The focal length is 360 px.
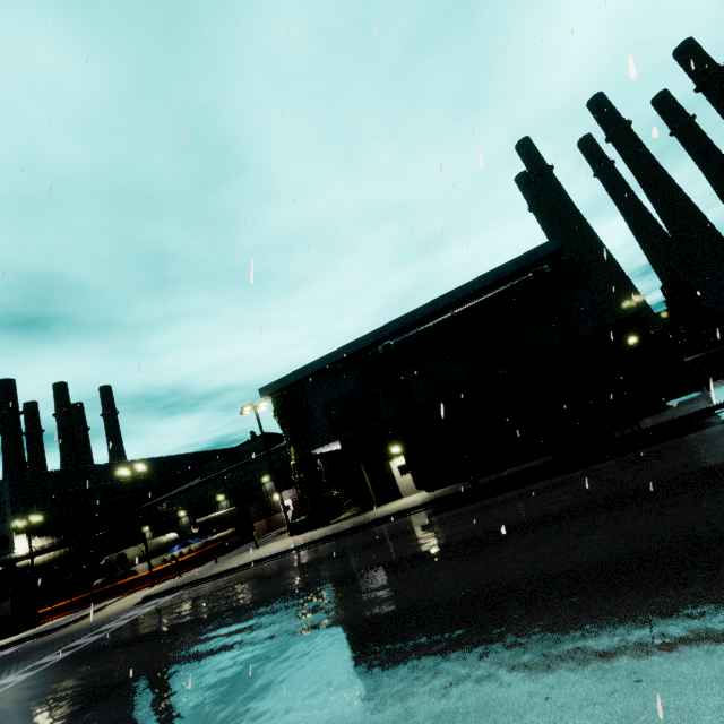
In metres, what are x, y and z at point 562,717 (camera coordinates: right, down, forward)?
(1.96, 3.47, 3.54)

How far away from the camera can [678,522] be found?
6.57m

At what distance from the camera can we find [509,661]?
463 cm

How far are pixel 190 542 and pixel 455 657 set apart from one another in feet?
126

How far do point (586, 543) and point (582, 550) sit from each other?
1.01 feet

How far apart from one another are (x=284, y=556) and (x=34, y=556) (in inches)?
1345

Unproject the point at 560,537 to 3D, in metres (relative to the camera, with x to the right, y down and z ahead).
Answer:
(4.34, 3.85, 7.91)

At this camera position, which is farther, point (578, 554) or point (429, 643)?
point (578, 554)

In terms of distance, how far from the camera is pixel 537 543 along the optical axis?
809cm

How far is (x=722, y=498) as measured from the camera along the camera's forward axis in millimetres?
6828

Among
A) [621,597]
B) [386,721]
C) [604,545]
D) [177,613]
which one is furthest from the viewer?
[177,613]

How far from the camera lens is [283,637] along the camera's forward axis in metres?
8.38

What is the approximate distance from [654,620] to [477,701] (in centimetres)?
234

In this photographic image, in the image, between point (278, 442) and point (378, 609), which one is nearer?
point (378, 609)

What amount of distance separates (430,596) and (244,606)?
824 centimetres

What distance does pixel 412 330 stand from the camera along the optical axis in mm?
22828

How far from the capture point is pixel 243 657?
8.08 meters

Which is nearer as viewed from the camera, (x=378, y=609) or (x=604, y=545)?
(x=604, y=545)

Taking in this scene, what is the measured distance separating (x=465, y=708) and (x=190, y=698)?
6.02m

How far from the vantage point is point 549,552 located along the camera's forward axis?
7.39 metres

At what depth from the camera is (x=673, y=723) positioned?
308 cm

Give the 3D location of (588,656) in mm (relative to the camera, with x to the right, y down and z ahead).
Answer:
(2624, 3409, 4188)

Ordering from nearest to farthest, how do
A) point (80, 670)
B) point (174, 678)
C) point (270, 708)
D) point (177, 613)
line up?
point (270, 708)
point (174, 678)
point (80, 670)
point (177, 613)
